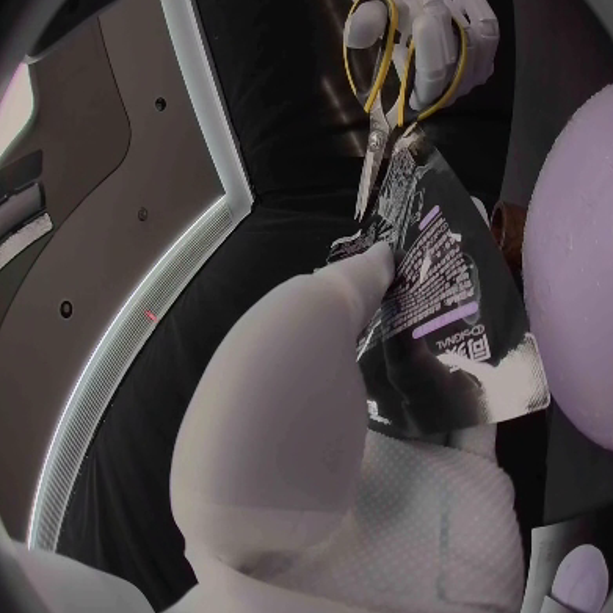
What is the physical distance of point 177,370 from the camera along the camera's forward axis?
963 millimetres

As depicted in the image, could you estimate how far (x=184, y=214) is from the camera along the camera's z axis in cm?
126.6

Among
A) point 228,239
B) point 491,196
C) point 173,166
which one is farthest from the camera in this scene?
point 228,239

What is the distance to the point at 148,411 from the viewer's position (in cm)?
88.3

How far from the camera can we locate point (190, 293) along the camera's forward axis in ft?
4.297

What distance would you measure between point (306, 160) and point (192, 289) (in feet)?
3.298

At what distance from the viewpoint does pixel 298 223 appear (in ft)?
4.267

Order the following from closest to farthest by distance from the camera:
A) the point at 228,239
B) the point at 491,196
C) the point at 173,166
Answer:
the point at 491,196 → the point at 173,166 → the point at 228,239

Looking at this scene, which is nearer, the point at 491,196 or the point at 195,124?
the point at 491,196

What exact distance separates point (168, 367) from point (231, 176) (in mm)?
1132

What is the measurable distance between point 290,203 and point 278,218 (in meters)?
0.128

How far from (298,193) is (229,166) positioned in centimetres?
54.8

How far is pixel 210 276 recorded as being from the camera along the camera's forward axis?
133.2 centimetres

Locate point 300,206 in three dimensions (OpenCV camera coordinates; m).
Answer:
(-0.050, -0.543, 1.385)

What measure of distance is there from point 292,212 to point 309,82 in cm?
67.7

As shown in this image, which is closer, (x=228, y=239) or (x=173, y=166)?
(x=173, y=166)

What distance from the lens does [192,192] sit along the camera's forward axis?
1264 mm

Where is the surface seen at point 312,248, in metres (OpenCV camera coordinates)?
(0.030, -0.245, 1.106)

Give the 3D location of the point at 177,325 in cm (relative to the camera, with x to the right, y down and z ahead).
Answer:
(-78.6, 8.4, 117.4)

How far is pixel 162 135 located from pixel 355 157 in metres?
1.168

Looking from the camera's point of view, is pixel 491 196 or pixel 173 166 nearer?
pixel 491 196

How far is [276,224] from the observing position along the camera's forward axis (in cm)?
138.9

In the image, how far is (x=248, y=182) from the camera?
5.096ft
